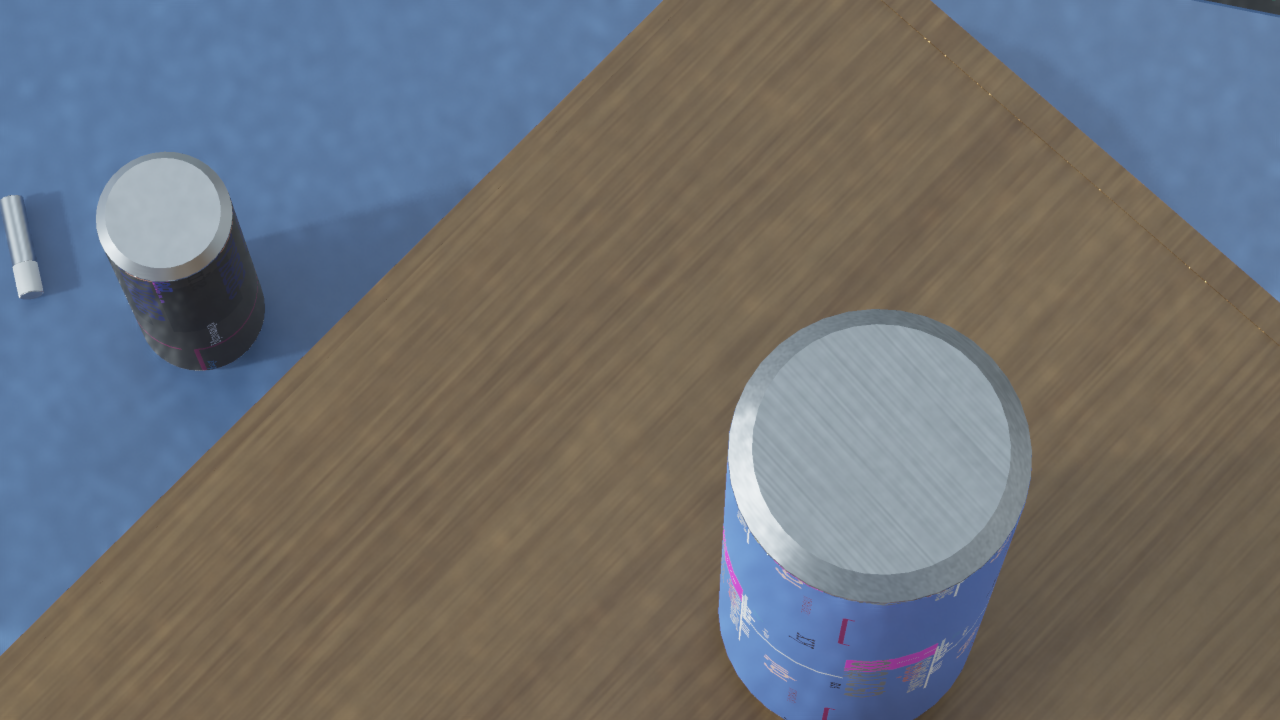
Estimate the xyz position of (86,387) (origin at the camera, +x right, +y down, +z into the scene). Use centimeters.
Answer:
(-23.2, 1.2, 159.6)

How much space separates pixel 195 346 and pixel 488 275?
763mm

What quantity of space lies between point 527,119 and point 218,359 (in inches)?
6.67

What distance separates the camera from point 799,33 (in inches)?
32.51

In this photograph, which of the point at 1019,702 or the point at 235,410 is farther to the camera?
the point at 235,410

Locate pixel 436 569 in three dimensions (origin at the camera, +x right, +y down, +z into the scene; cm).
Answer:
(-4.2, 4.4, 79.3)

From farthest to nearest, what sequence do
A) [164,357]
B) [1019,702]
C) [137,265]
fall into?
[164,357] > [137,265] > [1019,702]

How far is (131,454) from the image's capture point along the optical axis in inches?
62.52

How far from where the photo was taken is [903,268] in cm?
81.1

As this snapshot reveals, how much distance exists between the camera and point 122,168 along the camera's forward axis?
148.5 centimetres

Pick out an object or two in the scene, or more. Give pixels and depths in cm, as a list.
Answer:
- battery (21,247): 160.3 cm

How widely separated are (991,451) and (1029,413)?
14.2 centimetres

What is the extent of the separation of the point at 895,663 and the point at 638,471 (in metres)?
0.106

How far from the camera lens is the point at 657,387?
804 millimetres

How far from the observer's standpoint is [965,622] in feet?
2.318

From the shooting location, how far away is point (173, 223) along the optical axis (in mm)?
1475

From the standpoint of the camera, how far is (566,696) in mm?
785

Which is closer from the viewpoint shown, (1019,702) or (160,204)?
(1019,702)
